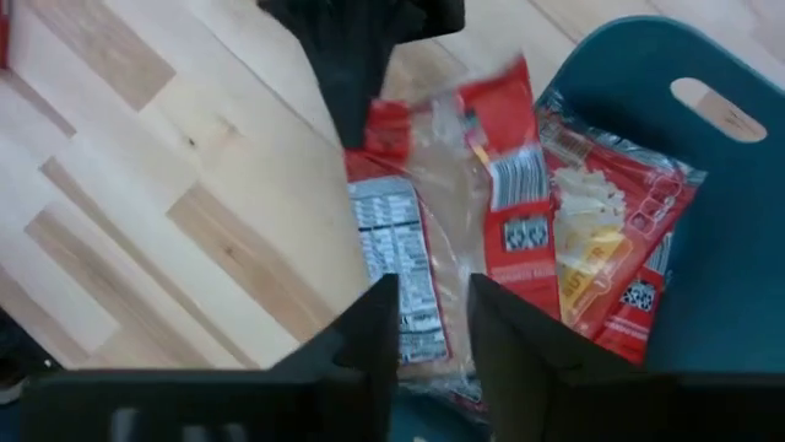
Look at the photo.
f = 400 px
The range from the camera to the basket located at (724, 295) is 10.5 inches.
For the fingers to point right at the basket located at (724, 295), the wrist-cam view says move down.
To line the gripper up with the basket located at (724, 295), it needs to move 8.4 inches right.
